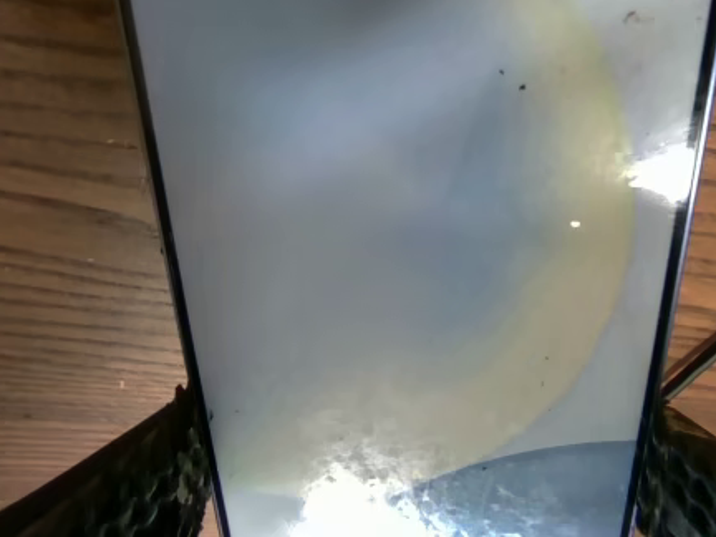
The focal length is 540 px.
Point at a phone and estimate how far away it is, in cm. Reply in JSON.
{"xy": [423, 100], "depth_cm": 7.3}
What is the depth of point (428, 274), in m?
0.081
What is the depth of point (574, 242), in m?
0.080
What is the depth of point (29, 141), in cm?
10.0
